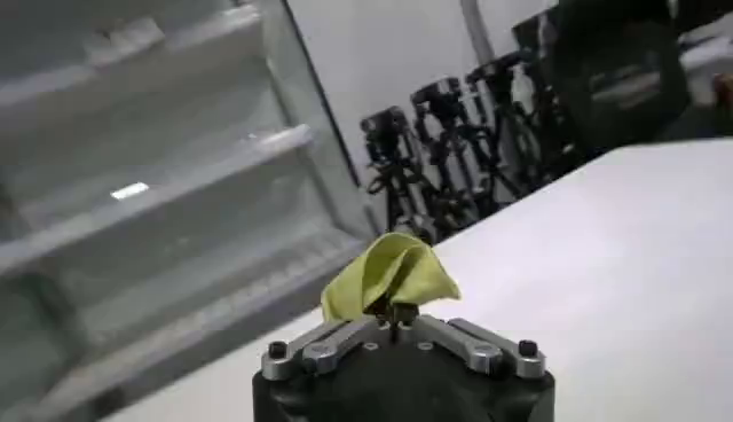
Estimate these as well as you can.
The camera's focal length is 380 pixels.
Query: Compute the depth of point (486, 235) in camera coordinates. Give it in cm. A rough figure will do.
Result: 63 cm
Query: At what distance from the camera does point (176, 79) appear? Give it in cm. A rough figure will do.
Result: 121 cm
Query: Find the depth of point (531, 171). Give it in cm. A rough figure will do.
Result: 144 cm
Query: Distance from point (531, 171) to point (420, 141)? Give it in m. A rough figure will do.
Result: 0.46 m
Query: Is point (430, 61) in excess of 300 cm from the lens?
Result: no
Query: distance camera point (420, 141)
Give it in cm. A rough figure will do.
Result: 132 cm
